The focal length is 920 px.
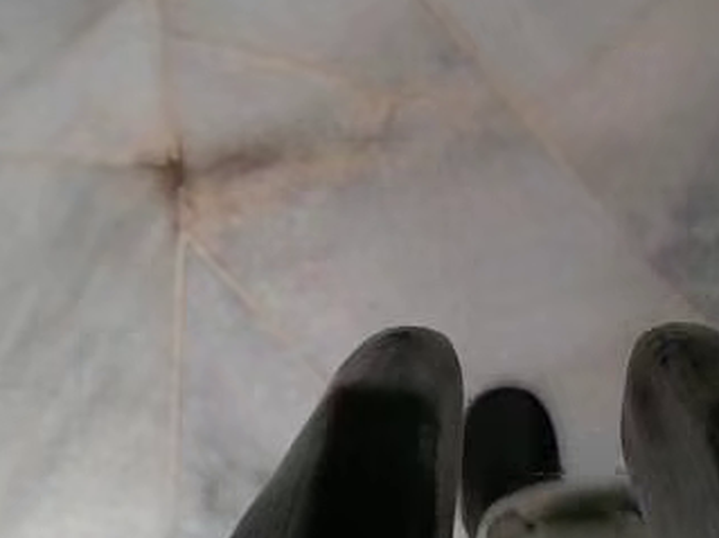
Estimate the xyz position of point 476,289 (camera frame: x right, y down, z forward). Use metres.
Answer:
(0.083, 0.015, 0.643)

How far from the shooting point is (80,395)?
2.203 feet

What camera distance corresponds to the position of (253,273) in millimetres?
662

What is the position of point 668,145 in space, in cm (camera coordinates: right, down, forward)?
(22.0, -8.9, 63.4)

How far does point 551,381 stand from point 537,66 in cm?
22.6

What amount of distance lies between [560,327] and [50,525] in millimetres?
385

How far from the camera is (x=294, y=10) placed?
2.200ft

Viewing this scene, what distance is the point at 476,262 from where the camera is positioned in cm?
64.5

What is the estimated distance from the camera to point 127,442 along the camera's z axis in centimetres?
66.5

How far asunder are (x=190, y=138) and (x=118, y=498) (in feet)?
0.853

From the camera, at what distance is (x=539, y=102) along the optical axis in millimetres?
646

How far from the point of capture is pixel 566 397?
2.070 feet

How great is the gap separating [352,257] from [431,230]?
59 mm

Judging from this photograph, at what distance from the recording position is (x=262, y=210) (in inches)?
26.16

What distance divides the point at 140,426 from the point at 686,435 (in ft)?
2.049

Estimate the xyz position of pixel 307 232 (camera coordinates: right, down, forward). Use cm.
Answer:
(-3.6, -2.5, 66.0)

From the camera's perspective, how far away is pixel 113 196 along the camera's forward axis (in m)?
0.677

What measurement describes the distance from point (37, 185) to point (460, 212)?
0.991ft
